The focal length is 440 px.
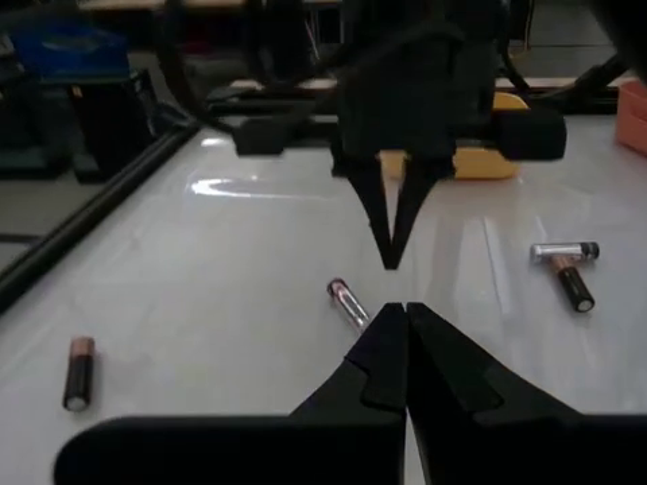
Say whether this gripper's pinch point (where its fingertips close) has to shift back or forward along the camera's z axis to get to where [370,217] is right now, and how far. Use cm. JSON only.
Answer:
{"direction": "forward", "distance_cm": 16.5}

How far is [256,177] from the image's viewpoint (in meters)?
0.485

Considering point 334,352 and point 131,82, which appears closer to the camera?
point 334,352

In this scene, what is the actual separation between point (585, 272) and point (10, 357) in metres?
0.404

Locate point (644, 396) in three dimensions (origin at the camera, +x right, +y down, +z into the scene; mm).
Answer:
(178, 86, 224)

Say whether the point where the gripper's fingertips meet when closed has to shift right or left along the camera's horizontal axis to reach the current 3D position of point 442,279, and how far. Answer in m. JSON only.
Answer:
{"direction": "right", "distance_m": 0.070}

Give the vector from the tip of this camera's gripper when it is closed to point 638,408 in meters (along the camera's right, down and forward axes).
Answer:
(0.151, 0.070, 0.112)

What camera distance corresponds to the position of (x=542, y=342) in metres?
0.263

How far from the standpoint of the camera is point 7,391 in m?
0.278

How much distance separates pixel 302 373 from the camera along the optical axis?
265 millimetres

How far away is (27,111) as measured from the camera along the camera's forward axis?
2.455m

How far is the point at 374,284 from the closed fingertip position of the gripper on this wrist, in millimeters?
217

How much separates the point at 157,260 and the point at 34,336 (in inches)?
3.86

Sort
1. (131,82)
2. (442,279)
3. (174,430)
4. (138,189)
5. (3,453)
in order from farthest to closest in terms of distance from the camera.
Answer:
(131,82) > (138,189) > (442,279) > (3,453) > (174,430)

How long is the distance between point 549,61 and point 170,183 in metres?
3.790

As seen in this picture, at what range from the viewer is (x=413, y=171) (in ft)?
0.809

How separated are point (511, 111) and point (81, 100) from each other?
8.160 ft

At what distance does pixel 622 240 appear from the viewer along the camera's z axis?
0.334 metres

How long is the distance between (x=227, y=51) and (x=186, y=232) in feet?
10.707

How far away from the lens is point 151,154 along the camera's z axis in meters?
0.531

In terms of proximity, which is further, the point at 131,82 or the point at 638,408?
the point at 131,82

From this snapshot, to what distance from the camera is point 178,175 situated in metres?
0.504

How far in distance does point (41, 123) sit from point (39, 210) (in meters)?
0.587

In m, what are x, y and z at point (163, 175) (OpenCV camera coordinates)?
(-0.178, -0.075, 0.507)

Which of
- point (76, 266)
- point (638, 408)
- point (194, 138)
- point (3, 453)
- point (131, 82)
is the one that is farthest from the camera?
point (131, 82)

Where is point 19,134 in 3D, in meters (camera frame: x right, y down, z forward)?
(-1.638, -0.586, 2.497)

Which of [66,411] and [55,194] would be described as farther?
[55,194]
